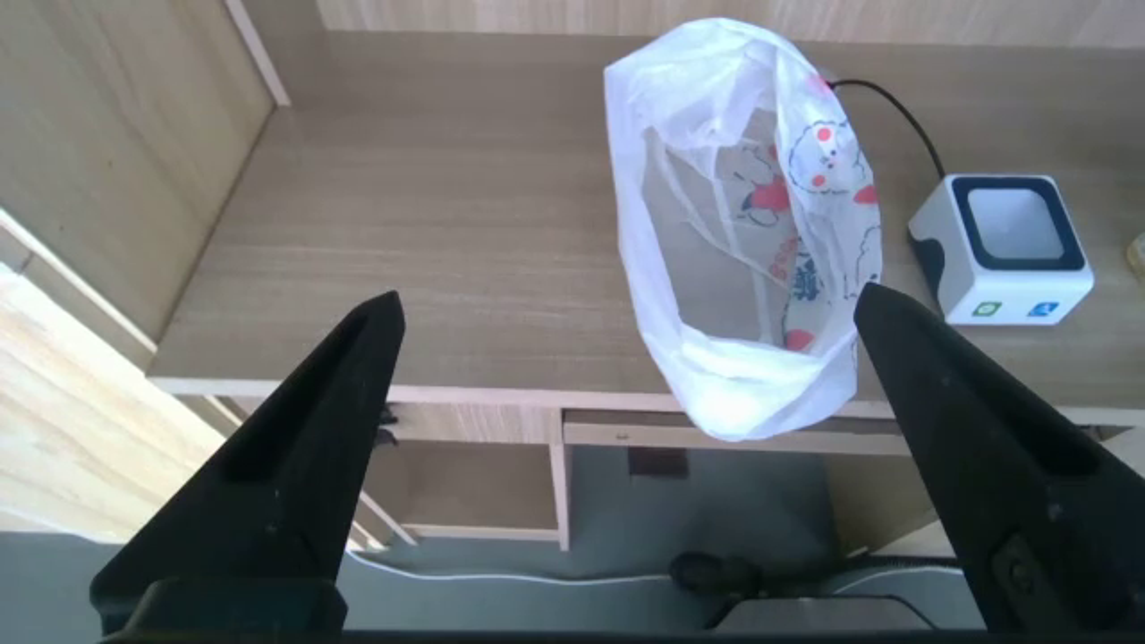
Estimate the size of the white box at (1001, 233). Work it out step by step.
True size ≈ 12.0 cm
Edges: (1001, 176), (1001, 324)
Size in the image = 324 − 176 = 148 px
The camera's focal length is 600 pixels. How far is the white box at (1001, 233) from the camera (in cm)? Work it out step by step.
Depth = focal length × true size ÷ size in the image = 600 × 12.0 ÷ 148 = 48.6 cm
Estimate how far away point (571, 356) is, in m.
0.463
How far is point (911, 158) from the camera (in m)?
0.590
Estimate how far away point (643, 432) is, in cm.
55.0
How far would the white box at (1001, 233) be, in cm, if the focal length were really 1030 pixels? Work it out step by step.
Depth = focal length × true size ÷ size in the image = 1030 × 12.0 ÷ 148 = 83.5 cm
